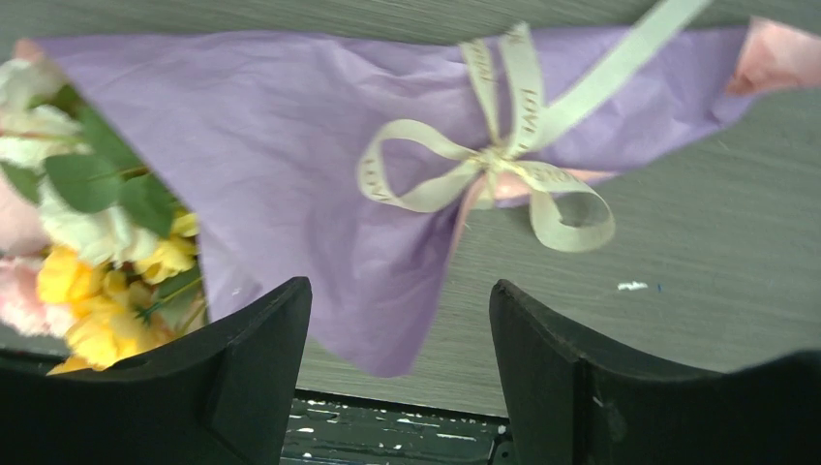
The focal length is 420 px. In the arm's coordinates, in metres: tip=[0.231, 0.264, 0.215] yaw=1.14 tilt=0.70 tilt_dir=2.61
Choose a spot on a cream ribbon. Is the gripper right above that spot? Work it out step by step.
Cream ribbon: at (542, 123)
Where the gripper would land: (384, 229)
Gap right in the image ≈ 0.113 m
Gap up in the image ≈ 0.071 m
Image right, in the arm's axes = (cos(yaw), sin(yaw)) = (cos(1.14), sin(1.14)) = (0.418, 0.909)
Image up, in the arm's axes = (-sin(yaw), cos(yaw)) = (-0.909, 0.418)
Move = gap right × image right + gap up × image up = 0.113 × (0.418, 0.909) + 0.071 × (-0.909, 0.418) = (-0.017, 0.132) m
Target = tip + move = (0.231, 0.264) + (-0.017, 0.132) = (0.214, 0.396) m
Length of the move = √((-0.017)² + 0.132²) = 0.133 m
Lined up (within 0.02 m)? 0.133 ≥ 0.02, so no
